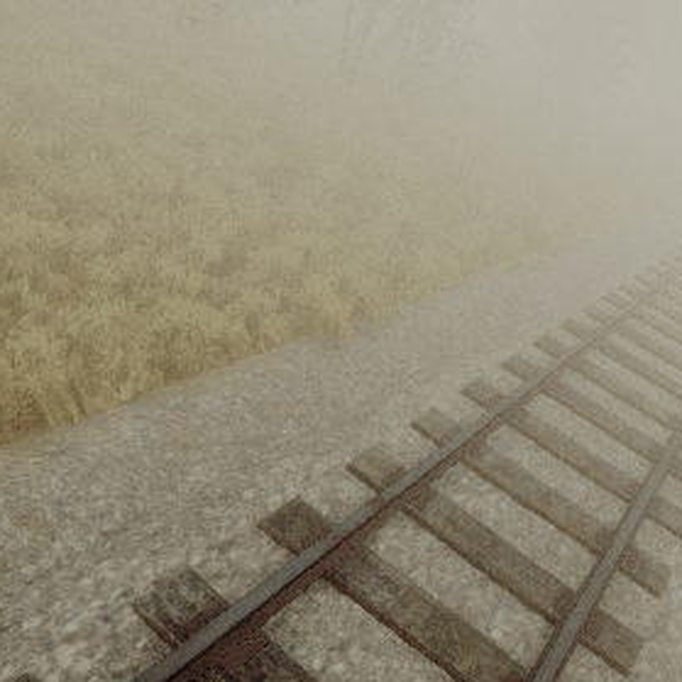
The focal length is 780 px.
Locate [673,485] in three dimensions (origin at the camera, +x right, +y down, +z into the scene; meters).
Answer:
(3.38, 1.47, 7.64)

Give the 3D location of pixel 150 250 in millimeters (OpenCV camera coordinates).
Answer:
(-2000, -1042, 9133)

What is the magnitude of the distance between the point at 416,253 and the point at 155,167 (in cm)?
363

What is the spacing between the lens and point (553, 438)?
7.54 meters

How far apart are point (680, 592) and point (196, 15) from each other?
13.1 meters

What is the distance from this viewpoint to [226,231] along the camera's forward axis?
973cm

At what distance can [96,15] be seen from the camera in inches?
613

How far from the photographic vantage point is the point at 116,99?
1321 centimetres

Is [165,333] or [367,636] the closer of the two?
[367,636]

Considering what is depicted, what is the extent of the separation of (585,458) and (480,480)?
4.48ft

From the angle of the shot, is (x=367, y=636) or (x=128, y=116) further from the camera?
(x=128, y=116)

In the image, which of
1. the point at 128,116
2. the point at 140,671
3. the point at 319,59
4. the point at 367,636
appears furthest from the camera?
the point at 319,59

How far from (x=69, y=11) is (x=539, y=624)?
14184 millimetres

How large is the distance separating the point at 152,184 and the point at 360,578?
691 centimetres

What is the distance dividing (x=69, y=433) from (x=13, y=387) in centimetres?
75

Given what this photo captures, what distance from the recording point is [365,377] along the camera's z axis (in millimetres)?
7815

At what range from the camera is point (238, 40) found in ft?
65.1

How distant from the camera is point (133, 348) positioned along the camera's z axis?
753 centimetres

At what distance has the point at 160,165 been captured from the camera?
10922 millimetres

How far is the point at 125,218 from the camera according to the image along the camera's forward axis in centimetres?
995

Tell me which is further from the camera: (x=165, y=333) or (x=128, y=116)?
(x=128, y=116)

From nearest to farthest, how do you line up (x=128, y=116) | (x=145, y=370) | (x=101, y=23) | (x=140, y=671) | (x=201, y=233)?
(x=140, y=671) → (x=145, y=370) → (x=201, y=233) → (x=128, y=116) → (x=101, y=23)
